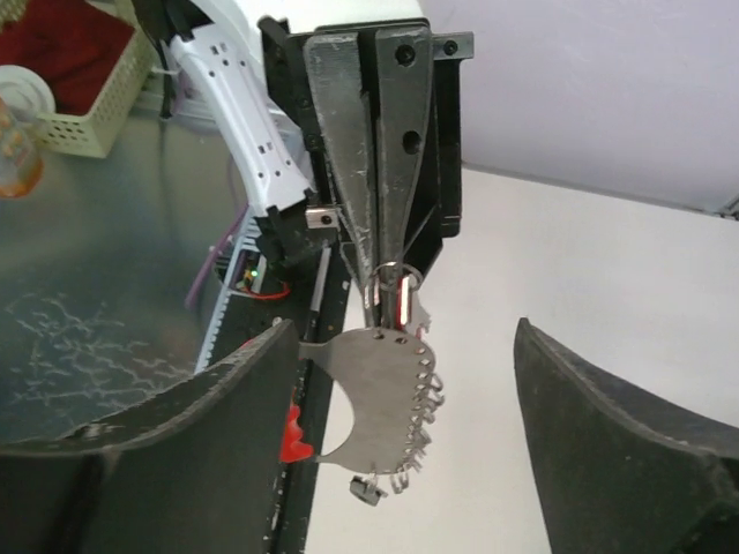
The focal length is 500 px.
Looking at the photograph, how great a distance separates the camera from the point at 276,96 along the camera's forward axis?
0.360 m

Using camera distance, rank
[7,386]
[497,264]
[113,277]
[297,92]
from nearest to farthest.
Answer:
[297,92] → [7,386] → [113,277] → [497,264]

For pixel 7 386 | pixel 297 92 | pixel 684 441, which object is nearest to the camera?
pixel 684 441

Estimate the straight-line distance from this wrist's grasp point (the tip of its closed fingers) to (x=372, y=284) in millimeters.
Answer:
46

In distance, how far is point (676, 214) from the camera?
829 millimetres

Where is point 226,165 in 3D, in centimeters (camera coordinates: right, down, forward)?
(-21.5, -16.9, 77.7)

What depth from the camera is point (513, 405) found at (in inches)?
24.78

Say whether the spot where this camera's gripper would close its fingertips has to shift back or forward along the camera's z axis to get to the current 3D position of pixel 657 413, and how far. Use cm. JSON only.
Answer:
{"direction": "back", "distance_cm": 7.0}

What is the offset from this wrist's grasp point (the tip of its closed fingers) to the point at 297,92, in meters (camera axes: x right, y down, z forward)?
(-0.042, -0.097, 0.071)

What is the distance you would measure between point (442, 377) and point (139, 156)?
0.552 meters

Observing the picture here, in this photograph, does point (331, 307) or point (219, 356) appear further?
point (331, 307)

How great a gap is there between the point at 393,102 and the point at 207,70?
1.227 feet

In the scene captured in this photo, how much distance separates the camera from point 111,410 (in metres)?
0.579

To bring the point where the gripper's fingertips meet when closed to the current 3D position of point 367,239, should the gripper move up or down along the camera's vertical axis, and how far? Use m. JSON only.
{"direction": "up", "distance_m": 0.032}

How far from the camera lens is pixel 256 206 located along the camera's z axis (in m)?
0.561

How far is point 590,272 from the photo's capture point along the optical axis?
2.452 ft

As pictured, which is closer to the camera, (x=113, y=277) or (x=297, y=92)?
(x=297, y=92)

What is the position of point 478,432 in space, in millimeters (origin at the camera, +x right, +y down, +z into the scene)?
(136, 193, 608)

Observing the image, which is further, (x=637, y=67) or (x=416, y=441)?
(x=637, y=67)

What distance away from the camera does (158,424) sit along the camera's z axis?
0.260ft

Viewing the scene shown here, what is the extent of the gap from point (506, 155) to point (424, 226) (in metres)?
0.695

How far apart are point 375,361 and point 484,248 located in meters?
0.588

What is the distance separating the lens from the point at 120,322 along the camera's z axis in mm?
633

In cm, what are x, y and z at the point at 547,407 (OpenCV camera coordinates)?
(4.0, 2.9, 10.9)

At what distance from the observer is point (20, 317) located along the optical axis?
24.56 inches

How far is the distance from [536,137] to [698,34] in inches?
10.52

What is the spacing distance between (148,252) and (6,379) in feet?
0.691
